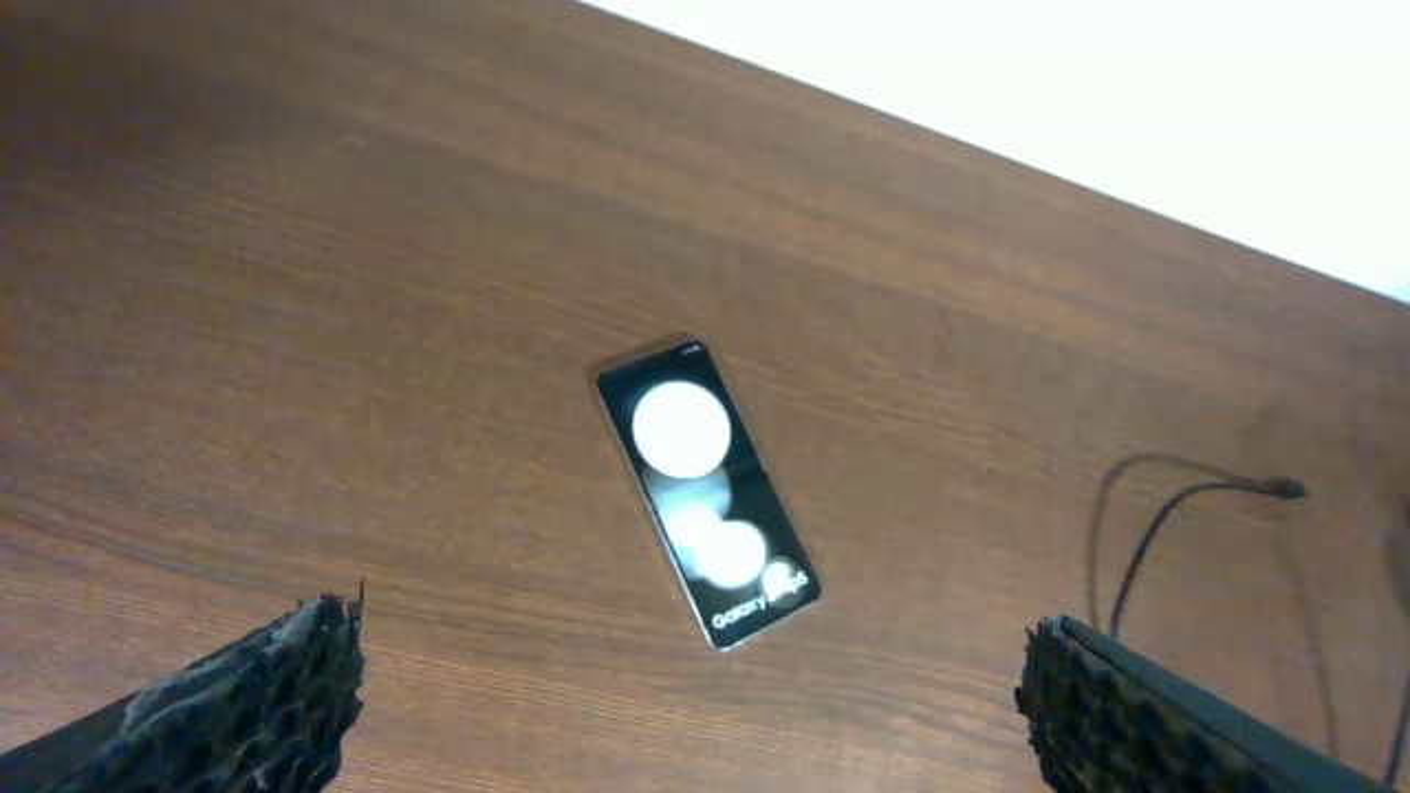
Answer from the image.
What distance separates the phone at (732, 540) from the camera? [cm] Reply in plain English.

The camera sees the phone at (732, 540) at a depth of 39.5 cm.

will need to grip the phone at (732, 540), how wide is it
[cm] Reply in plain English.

The phone at (732, 540) measures 6.8 cm across.

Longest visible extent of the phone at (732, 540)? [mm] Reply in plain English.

Judging from the image, the phone at (732, 540) is about 165 mm long.

